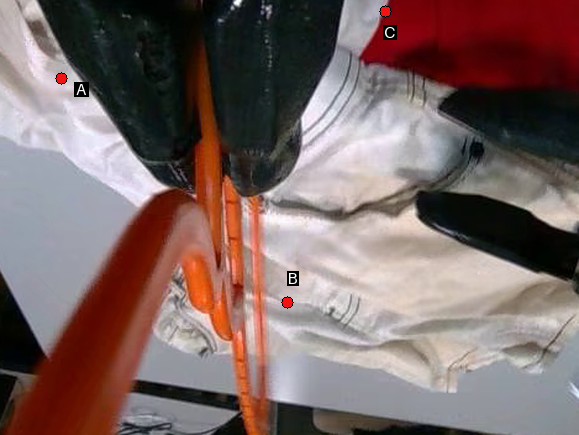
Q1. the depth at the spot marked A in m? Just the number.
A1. 0.282

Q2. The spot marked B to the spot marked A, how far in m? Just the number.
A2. 0.235

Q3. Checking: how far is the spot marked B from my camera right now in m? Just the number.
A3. 0.409

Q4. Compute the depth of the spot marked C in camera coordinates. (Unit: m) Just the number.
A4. 0.249

